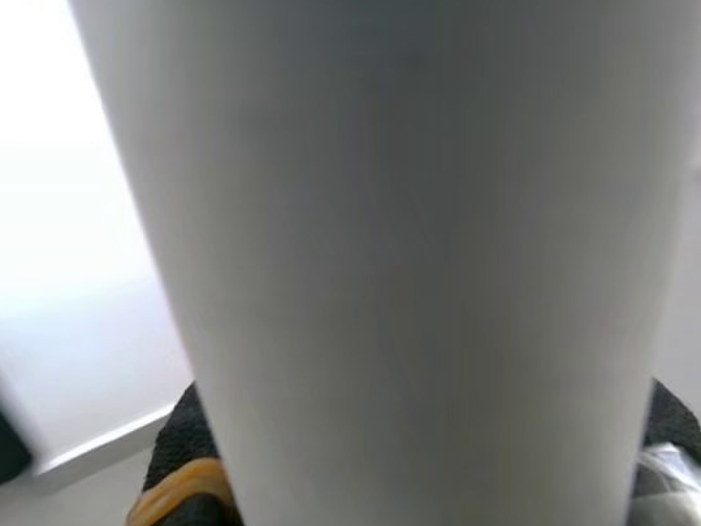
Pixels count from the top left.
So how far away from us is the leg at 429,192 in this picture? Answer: 4.8 centimetres
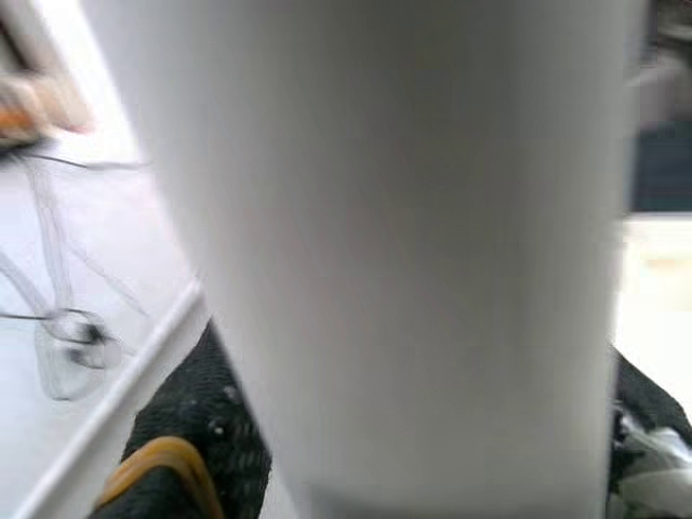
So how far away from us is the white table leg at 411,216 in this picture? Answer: 5.9 centimetres
